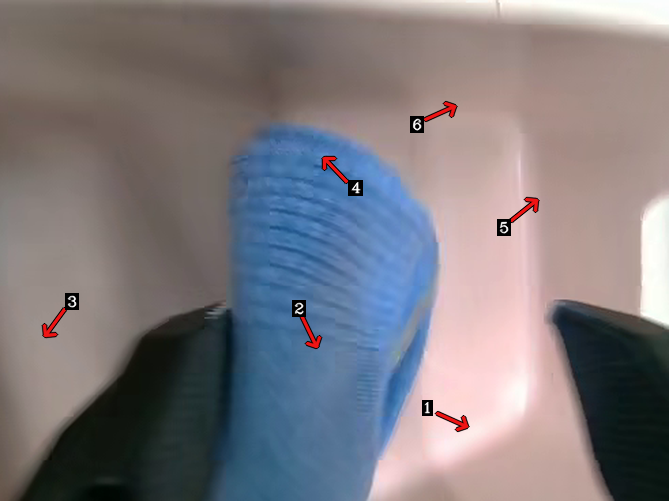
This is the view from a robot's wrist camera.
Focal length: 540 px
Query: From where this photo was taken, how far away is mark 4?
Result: 8.9 cm
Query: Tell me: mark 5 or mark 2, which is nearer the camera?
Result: Mark 2
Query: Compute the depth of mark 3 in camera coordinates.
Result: 14.4 cm
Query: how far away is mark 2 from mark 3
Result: 9.1 cm
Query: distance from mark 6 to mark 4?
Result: 12.6 cm
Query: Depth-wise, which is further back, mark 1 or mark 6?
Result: Mark 1
